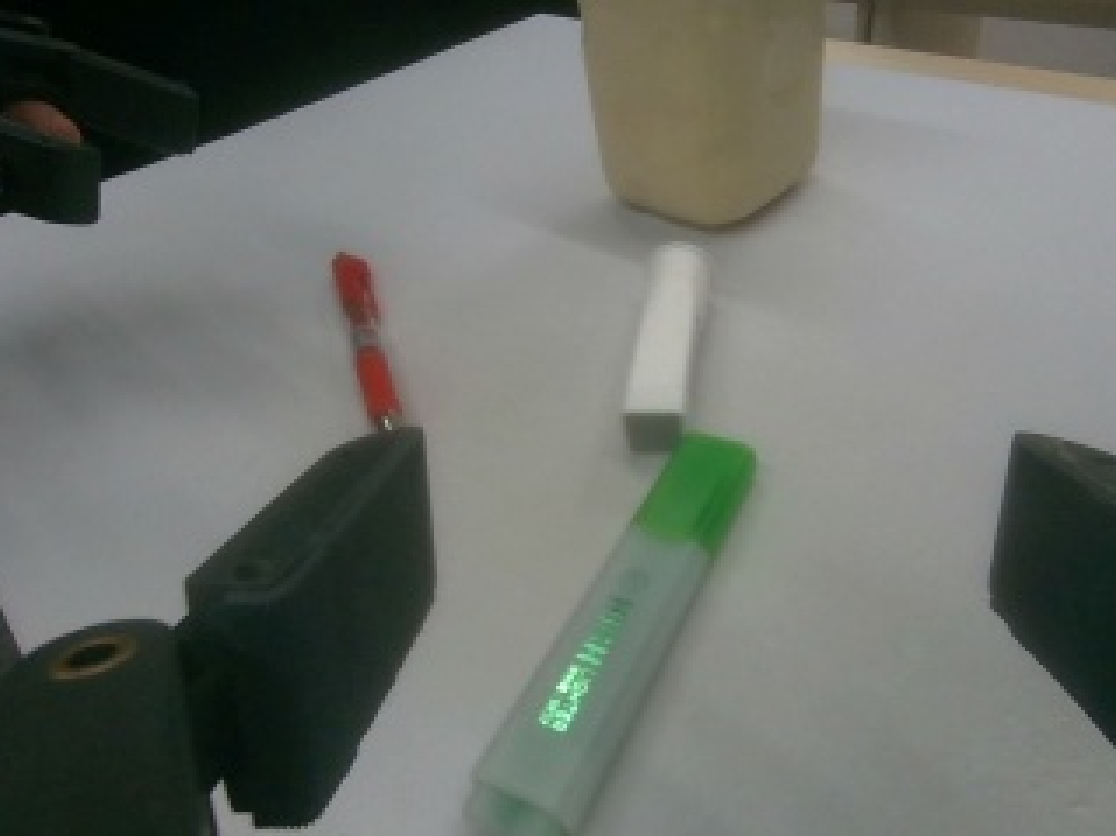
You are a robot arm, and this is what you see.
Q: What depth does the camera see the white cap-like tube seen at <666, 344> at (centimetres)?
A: 25.1 centimetres.
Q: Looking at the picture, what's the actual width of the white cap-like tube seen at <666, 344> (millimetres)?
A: 21 millimetres.
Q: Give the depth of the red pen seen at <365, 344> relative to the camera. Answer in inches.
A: 11.5 inches.
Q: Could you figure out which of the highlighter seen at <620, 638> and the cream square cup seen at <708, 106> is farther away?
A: The cream square cup.
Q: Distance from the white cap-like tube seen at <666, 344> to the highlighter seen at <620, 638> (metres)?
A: 0.106 metres.
